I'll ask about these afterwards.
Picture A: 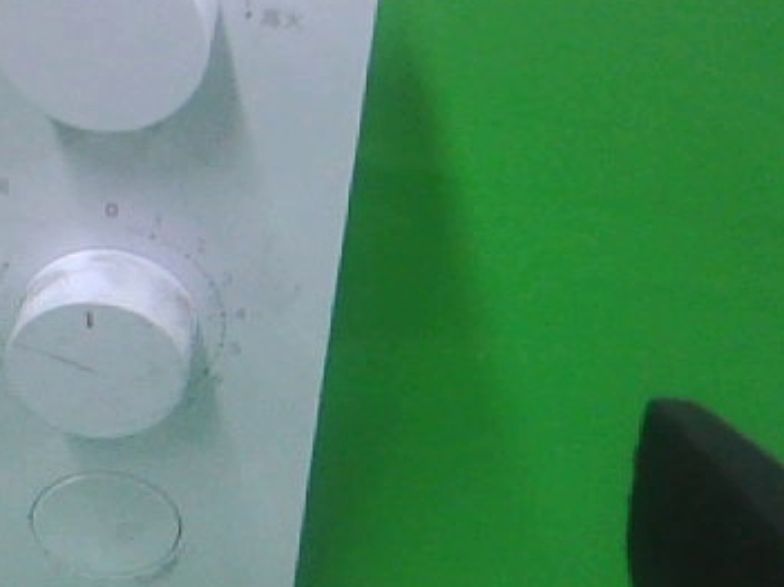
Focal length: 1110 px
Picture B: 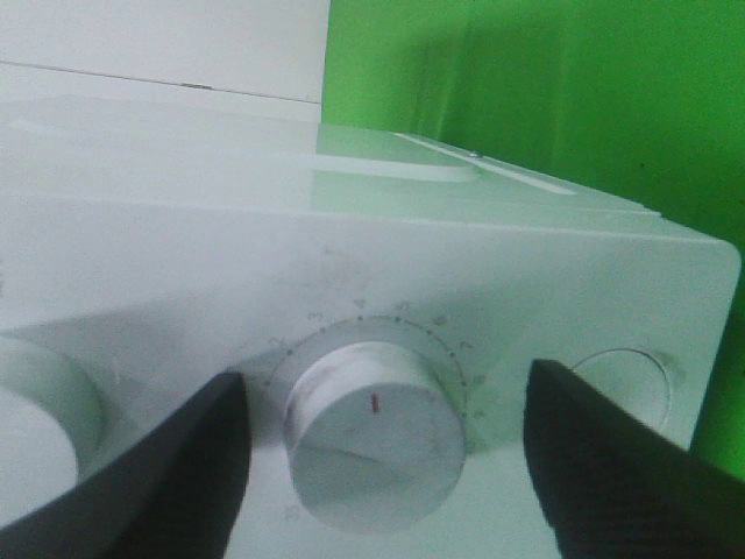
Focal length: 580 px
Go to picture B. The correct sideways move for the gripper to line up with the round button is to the right.
